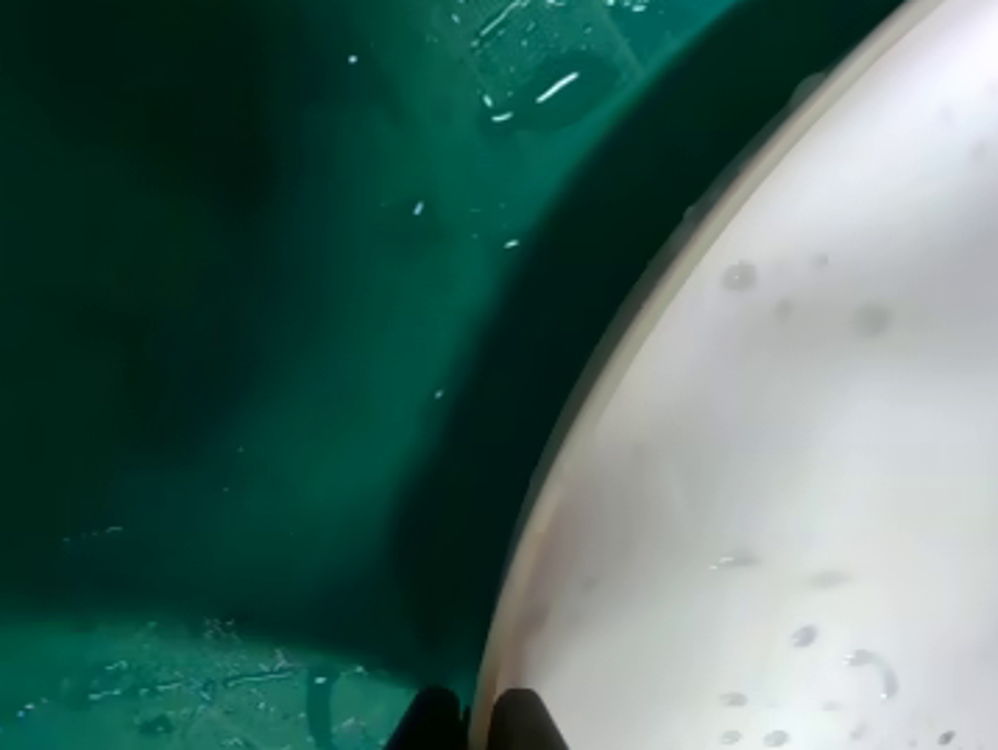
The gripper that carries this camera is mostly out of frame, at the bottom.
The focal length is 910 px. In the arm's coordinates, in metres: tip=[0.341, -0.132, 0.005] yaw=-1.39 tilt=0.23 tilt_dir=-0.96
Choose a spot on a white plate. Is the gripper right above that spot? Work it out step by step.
White plate: at (977, 467)
Where the gripper would land: (451, 676)
Error right in the image ≈ 0.064 m
Error up in the image ≈ 0.022 m
Image right, in the arm's axes = (cos(yaw), sin(yaw)) = (cos(-1.39), sin(-1.39)) = (0.180, -0.984)
Image up, in the arm's axes = (-sin(yaw), cos(yaw)) = (0.984, 0.180)
Move = error right × image right + error up × image up = 0.064 × (0.180, -0.984) + 0.022 × (0.984, 0.180) = (0.033, -0.059) m
Target = tip + move = (0.341, -0.132) + (0.033, -0.059) = (0.374, -0.191) m
Length of the move = √(0.033² + (-0.059)²) = 0.068 m
Lined up (within 0.02 m)? 0.068 ≥ 0.02, so no
